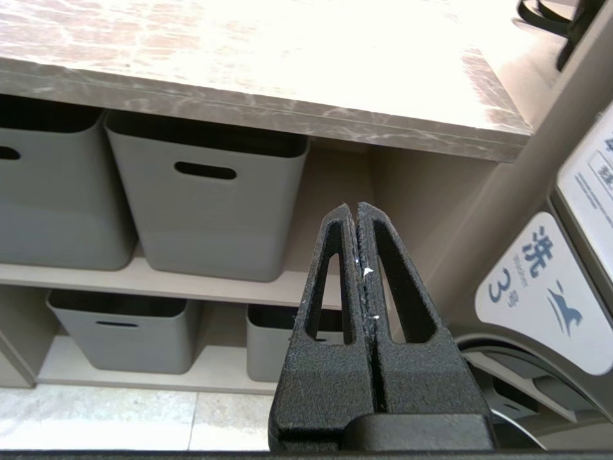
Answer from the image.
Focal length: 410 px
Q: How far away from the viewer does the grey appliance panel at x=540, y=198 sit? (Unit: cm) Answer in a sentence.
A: In this image, the depth of the grey appliance panel at x=540, y=198 is roughly 37.3cm.
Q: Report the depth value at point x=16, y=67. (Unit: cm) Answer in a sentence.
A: The distance from the camera to point x=16, y=67 comes out to 36.0cm.
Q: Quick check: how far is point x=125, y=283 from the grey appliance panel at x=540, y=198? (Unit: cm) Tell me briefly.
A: Straight-line distance, point x=125, y=283 to the grey appliance panel at x=540, y=198: 63.6cm.
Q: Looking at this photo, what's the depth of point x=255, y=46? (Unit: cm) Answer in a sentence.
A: The camera sees point x=255, y=46 at a depth of 44.1cm.
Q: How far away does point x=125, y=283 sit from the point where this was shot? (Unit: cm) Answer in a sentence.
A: Relative to the camera, point x=125, y=283 sits at a depth of 71.2cm.
